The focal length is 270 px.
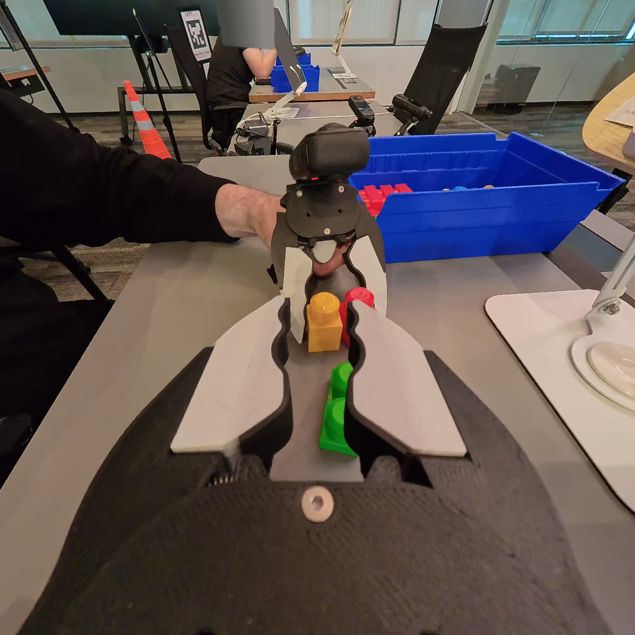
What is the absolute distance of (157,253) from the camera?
0.388 meters

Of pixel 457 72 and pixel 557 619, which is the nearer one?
pixel 557 619

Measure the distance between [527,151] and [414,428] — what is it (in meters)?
0.551

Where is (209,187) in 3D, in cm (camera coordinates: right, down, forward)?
(-13.3, -16.0, 32.8)

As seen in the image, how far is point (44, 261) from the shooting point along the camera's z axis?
166.1 centimetres

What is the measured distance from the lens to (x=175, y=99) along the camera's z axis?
3995mm

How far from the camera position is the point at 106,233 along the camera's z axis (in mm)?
350

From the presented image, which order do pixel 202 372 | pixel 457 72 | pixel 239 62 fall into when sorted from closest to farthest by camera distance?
pixel 202 372 → pixel 457 72 → pixel 239 62

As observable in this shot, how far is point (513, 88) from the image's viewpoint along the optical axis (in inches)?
158.92

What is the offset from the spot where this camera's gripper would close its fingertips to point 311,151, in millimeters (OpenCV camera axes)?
(-5, -98, 24)

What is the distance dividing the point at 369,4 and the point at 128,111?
367.8cm

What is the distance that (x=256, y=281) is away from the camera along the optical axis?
0.345 m

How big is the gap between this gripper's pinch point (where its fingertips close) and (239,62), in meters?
2.338

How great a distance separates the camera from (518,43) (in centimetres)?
378.0

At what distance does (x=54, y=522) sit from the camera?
17.7cm

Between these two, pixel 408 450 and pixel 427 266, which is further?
pixel 427 266

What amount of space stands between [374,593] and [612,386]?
0.316 meters

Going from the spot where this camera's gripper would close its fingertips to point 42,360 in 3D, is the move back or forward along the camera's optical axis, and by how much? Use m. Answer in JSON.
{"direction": "forward", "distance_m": 0.104}

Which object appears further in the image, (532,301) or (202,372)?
(532,301)

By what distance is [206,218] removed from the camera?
342 mm

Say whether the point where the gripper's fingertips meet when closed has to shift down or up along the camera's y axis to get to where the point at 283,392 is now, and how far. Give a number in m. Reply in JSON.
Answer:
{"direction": "down", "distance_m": 0.029}

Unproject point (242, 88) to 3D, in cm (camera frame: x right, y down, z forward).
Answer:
(-50.5, -154.0, 179.4)

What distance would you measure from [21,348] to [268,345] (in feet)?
0.927

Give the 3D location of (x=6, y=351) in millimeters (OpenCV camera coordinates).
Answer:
(-262, 29, 225)

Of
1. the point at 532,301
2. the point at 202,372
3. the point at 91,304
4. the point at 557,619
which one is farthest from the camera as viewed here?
the point at 91,304

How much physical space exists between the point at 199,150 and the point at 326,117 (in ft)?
8.309

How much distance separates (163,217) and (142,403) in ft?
0.767
